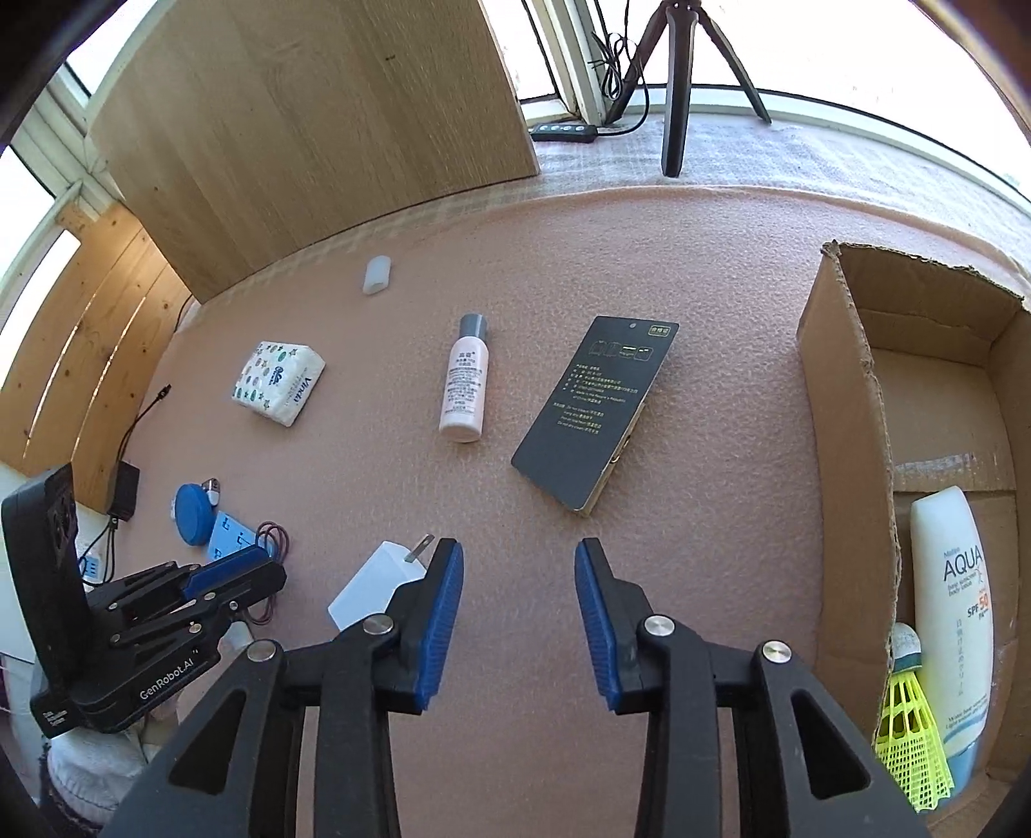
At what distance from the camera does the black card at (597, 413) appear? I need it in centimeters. 17 cm.
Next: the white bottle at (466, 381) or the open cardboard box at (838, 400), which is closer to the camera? The open cardboard box.
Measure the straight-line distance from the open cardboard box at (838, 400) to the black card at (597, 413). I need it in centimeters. 10 cm.
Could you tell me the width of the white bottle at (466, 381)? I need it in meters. 0.02 m.
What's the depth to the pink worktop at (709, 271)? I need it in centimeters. 19 cm.
